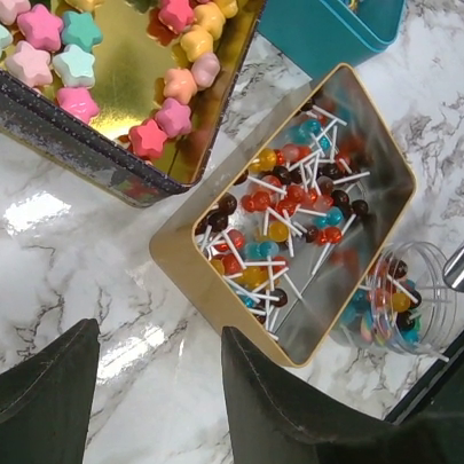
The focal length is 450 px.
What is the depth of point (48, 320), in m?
0.247
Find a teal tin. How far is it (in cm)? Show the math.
Location: (320, 34)
Edge pixels: (268, 39), (394, 39)
Apparent size = 394 − 268 = 126 px
True size ≈ 9.3 cm
Depth = focal length × true size / apparent size = 450 × 9.3 / 126 = 33.2 cm
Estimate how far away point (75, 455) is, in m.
0.117
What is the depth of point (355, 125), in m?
0.351
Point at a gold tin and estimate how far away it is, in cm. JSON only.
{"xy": [388, 188], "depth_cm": 35.6}
